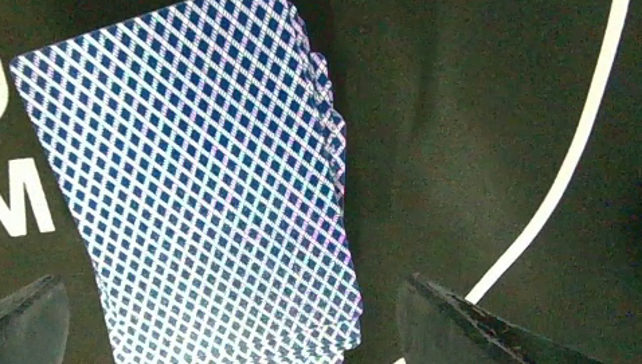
[INFO] sensor-to-surface at (533, 109) distance: 15.8 centimeters.
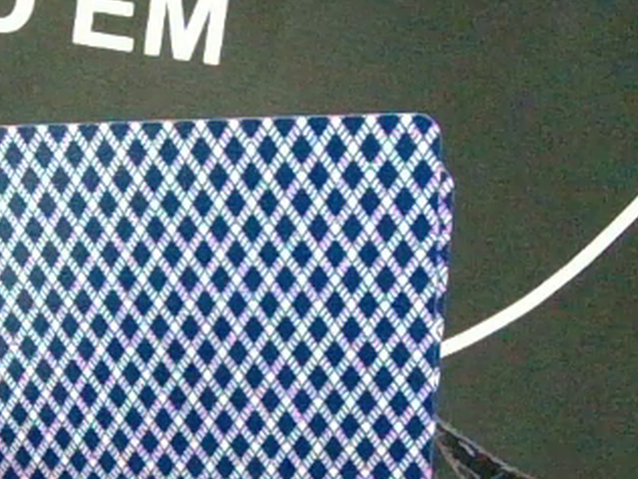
[INFO] sensor-to-surface at (313, 290) distance: 10.6 centimeters.
